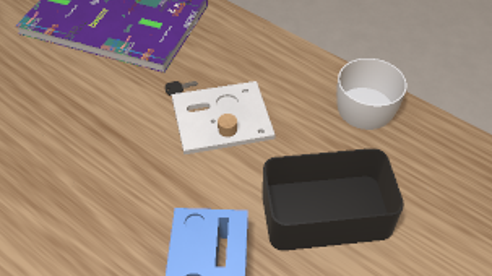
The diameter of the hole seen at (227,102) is 3.2 cm.
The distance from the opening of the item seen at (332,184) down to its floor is 5.4 cm.
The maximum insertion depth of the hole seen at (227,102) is 0.4 cm.
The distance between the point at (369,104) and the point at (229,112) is 18.8 cm.
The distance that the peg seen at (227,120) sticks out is 1.8 cm.
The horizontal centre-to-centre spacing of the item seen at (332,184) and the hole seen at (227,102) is 21.3 cm.
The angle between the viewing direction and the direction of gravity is 40 degrees.
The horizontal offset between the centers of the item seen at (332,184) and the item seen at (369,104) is 18.6 cm.
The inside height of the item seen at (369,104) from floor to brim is 5.0 cm.
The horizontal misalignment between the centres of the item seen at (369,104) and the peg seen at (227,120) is 19.9 cm.
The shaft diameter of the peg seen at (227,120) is 2.6 cm.
